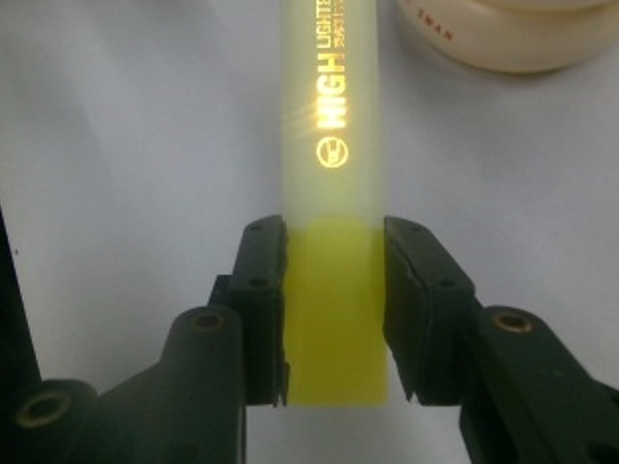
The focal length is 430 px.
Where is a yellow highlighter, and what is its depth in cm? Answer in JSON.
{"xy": [333, 287], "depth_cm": 8.1}
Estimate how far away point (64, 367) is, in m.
0.16
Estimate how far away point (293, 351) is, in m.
0.08
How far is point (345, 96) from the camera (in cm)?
8.7
